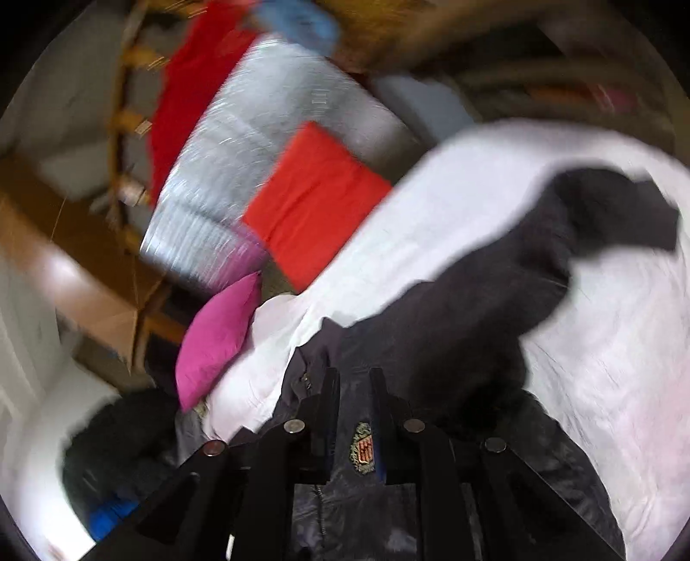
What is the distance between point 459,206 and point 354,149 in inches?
19.98

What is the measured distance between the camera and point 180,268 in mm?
900

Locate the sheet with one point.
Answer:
(603,367)

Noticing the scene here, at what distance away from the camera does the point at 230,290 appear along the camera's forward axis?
2.451ft

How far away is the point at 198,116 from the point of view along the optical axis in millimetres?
581

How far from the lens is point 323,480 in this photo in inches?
2.55

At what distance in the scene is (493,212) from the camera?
11.25 inches

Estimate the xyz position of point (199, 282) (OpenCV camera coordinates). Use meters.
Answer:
(-0.610, -0.083, 0.957)

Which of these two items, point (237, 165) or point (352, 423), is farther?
point (237, 165)

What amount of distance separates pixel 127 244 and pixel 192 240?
397 millimetres

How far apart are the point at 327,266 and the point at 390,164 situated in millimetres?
395

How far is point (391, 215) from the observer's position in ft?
1.65

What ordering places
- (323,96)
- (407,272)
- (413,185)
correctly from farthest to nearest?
(323,96), (413,185), (407,272)

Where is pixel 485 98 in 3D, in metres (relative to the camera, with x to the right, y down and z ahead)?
(0.422, -0.635, 0.553)

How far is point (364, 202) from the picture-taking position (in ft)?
2.03

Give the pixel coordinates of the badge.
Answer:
[363,446]

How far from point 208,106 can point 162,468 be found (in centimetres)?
113.6

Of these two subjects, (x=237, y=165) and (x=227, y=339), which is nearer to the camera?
(x=227, y=339)

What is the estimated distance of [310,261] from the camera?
2.269 feet
